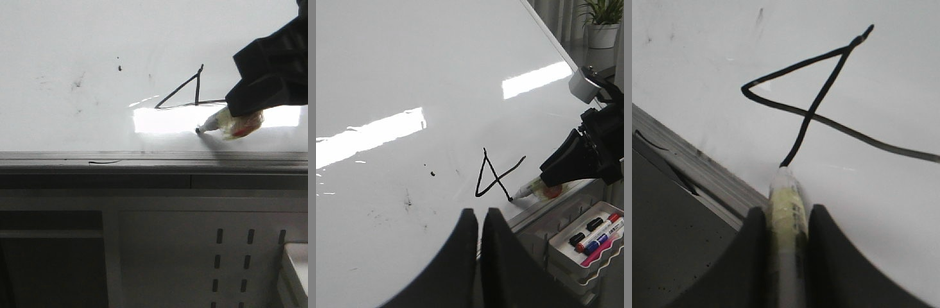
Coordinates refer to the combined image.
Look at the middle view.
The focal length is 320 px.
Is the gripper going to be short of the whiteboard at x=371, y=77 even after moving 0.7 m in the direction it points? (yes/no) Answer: No
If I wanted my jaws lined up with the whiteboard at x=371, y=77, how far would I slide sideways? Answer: Left 5.9 in
